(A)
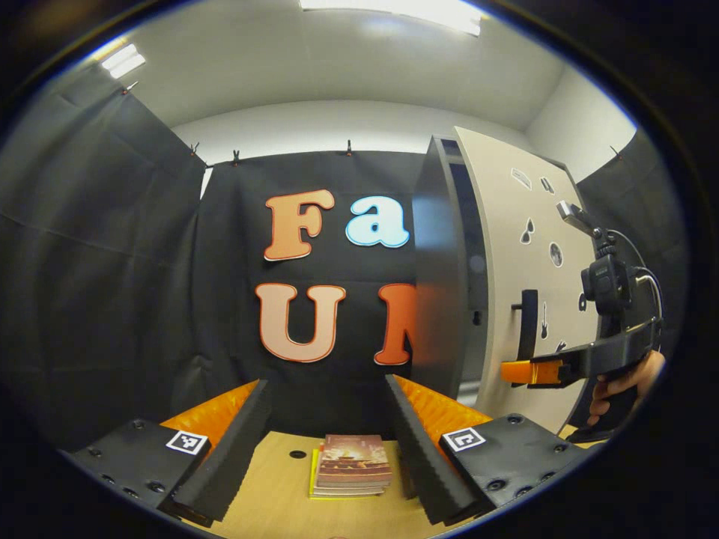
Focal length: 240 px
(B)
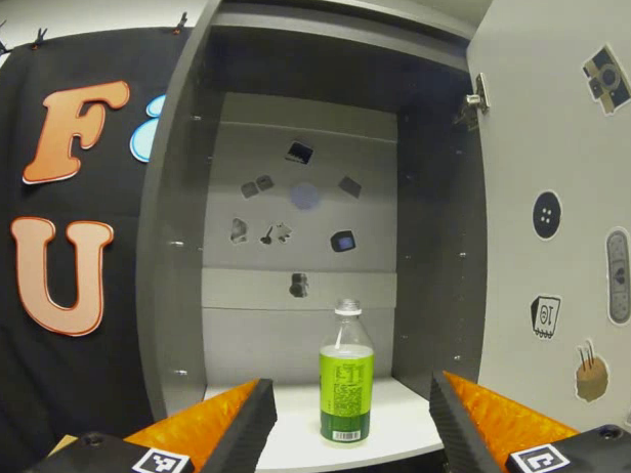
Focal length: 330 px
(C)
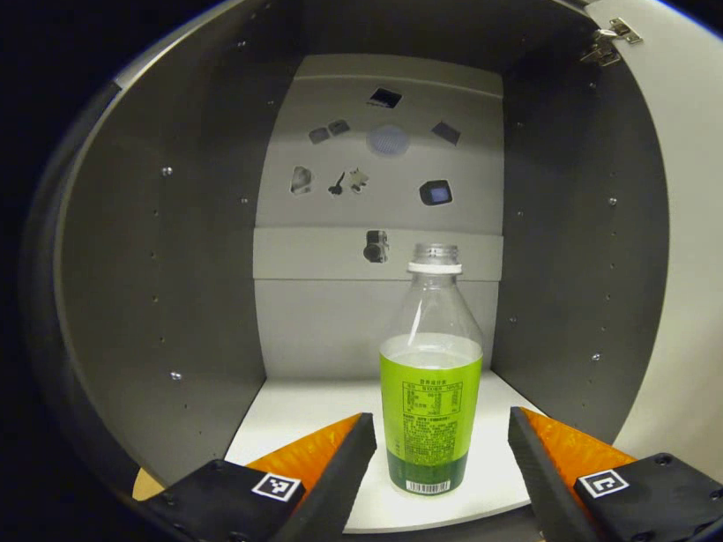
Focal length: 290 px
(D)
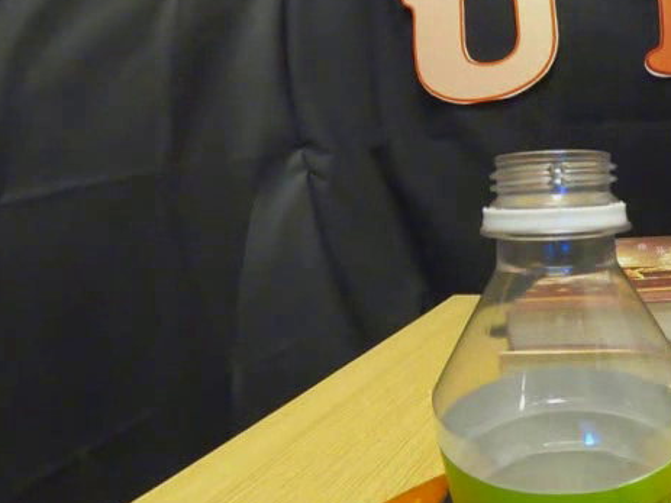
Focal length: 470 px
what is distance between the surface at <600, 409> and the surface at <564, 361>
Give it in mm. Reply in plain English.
It's about 14 millimeters.

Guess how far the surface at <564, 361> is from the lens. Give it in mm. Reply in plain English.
About 84 millimeters from the camera.

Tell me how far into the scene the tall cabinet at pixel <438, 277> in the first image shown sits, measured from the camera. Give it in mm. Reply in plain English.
Depth: 473 millimeters.

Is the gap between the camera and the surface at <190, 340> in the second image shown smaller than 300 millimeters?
No

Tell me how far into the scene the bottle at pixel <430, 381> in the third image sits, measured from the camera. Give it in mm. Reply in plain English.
It's roughly 128 millimeters from the lens.

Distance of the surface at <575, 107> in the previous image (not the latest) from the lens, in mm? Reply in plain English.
Looks like 190 millimeters.

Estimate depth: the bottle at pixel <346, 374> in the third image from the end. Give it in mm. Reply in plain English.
The camera is 316 millimeters from the bottle at pixel <346, 374> in the third image from the end.

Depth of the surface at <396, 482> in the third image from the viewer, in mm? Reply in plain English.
151 millimeters.

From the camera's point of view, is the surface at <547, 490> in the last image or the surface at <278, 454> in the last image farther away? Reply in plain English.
The surface at <278, 454> in the last image.

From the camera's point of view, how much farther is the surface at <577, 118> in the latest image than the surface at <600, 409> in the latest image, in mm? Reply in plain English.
Depth difference is 534 millimeters.

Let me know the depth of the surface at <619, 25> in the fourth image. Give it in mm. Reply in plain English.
Estimated at 529 millimeters.

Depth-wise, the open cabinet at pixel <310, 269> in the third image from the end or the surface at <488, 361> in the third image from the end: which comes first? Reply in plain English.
Going with the surface at <488, 361> in the third image from the end.

